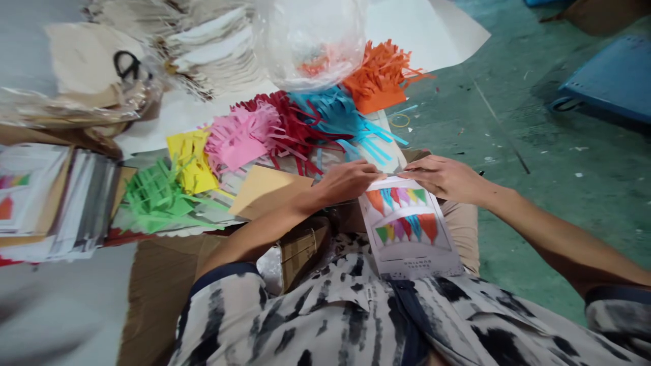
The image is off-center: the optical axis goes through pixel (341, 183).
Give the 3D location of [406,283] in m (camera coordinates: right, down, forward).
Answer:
(0.108, 0.221, 0.266)

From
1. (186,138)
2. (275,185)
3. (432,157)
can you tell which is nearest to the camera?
(432,157)

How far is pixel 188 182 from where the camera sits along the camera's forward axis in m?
0.429

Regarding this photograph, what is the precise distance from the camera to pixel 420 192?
32.0cm

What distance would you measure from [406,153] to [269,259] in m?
1.013

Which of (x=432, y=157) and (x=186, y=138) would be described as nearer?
(x=432, y=157)

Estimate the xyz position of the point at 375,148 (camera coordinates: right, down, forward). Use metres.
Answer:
(0.079, -0.109, 0.375)

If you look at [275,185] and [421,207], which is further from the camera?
[275,185]

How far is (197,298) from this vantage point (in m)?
0.199

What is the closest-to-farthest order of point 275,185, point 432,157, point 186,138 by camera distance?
point 432,157 < point 275,185 < point 186,138

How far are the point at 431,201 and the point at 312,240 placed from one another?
0.537 m

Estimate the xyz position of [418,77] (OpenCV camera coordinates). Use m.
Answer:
(0.178, -0.324, 0.370)

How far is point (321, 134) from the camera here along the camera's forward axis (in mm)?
384

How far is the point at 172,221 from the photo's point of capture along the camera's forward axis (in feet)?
1.326

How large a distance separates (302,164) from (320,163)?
0.147 ft

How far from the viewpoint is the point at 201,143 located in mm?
422

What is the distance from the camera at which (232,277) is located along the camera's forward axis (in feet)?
0.718

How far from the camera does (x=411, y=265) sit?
298mm

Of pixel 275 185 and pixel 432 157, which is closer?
pixel 432 157

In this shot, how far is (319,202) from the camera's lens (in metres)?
0.277

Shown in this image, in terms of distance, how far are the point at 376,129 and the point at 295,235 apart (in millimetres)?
515

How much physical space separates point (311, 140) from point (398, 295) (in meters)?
0.417

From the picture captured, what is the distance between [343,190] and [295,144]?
0.697ft
